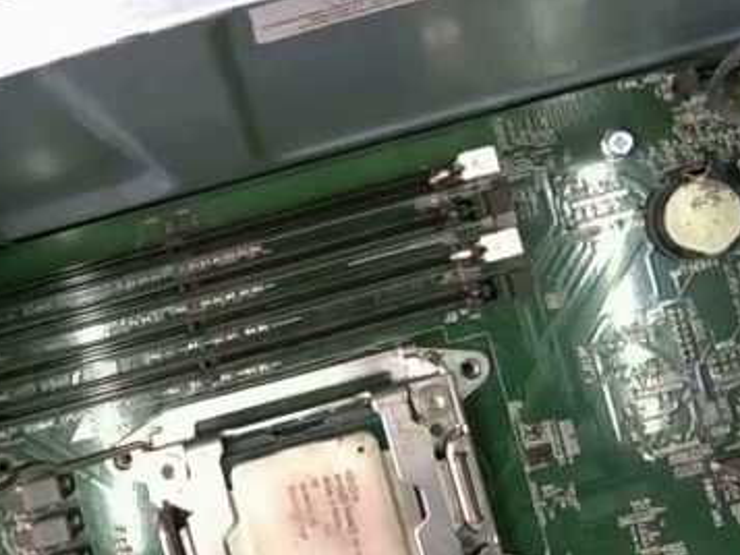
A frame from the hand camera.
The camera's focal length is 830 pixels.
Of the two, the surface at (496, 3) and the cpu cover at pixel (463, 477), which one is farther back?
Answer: the cpu cover at pixel (463, 477)
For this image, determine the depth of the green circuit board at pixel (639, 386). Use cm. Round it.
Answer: 22cm
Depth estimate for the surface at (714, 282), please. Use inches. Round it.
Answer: 9in
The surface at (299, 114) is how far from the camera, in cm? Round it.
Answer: 17cm
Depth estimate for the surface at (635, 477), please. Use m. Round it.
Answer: 0.22m
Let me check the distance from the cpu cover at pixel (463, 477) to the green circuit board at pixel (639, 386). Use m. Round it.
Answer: 0.05m
